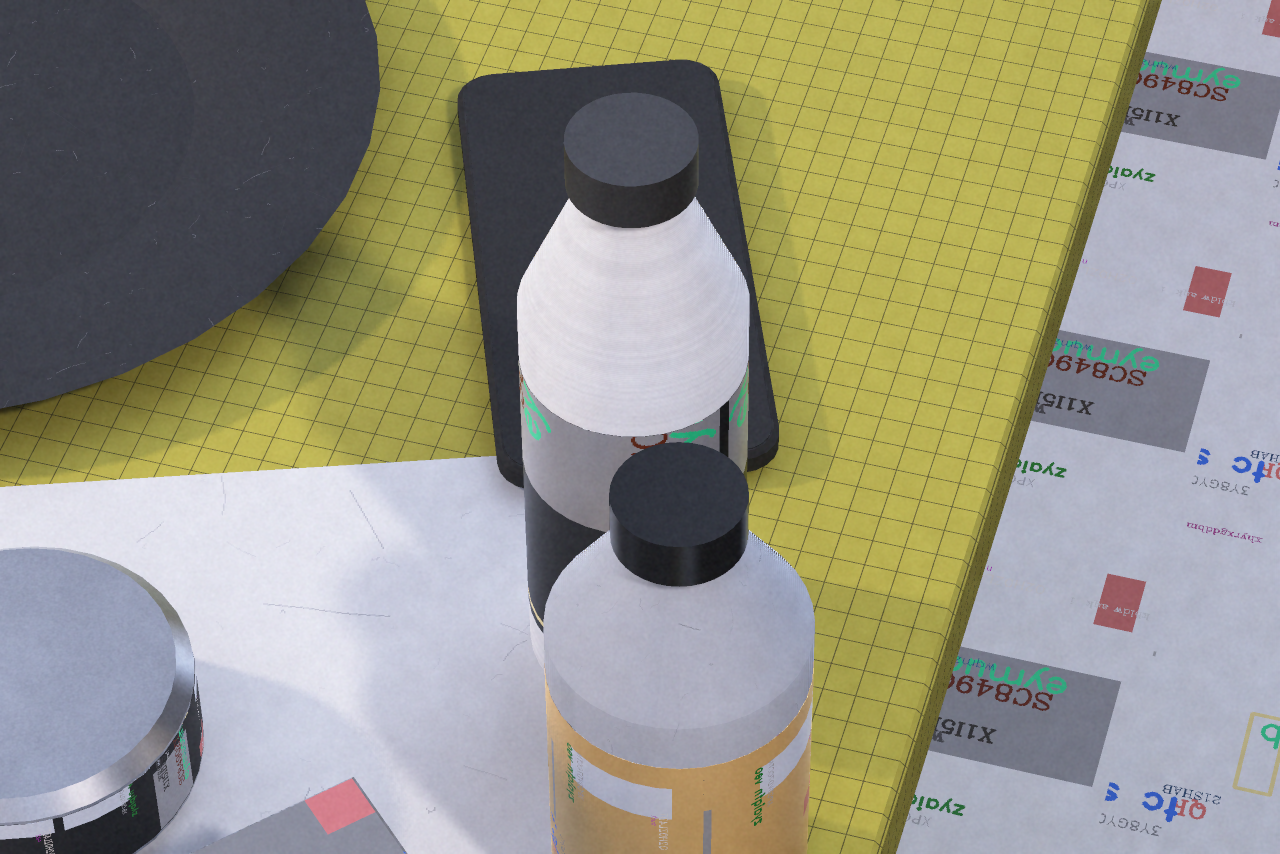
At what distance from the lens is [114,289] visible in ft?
3.72

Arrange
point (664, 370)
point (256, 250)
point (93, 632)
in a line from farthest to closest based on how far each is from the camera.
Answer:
point (256, 250), point (93, 632), point (664, 370)

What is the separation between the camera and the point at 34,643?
1.02 metres

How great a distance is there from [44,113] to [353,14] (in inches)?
3.59

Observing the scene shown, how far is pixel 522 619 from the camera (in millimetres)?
1069

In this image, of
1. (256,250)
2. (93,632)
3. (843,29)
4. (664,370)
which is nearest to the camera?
(664,370)

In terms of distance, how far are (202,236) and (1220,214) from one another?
138.5 cm

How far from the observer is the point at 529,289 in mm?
972

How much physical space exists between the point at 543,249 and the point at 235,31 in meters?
0.26

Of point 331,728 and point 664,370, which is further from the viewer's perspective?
point 331,728

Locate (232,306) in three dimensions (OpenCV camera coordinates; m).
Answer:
(-0.108, -0.032, 1.121)

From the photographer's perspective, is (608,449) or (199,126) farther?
(199,126)

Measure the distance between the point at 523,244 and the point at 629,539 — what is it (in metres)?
0.26

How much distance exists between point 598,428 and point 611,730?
0.08m

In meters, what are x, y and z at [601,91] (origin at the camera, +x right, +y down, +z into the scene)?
(-0.011, -0.094, 1.187)

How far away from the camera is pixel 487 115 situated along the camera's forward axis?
1181mm

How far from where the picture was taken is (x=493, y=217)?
115.4 cm

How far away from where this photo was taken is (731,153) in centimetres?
117.2

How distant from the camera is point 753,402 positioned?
1.11 metres

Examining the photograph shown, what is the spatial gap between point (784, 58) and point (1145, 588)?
109.6 centimetres

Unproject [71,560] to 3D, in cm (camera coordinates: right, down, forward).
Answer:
(-13.9, 3.3, 103.7)

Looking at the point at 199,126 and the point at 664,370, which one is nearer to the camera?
the point at 664,370

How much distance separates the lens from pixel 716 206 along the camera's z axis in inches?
45.51
